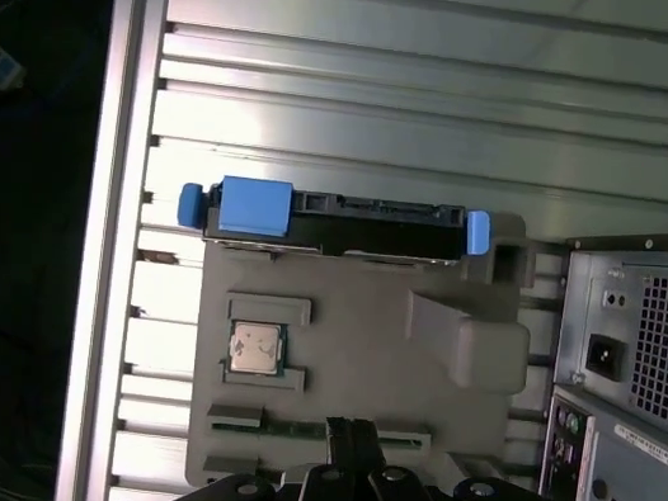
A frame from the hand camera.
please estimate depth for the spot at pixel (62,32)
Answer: 110.7 centimetres
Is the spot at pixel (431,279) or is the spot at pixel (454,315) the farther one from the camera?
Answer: the spot at pixel (431,279)
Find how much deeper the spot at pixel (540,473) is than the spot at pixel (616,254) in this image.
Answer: 4.8 centimetres
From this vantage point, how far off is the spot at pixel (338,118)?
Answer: 34.8 centimetres
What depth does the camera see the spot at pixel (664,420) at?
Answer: 26.1 centimetres
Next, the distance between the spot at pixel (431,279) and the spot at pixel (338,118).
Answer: 12.8 centimetres
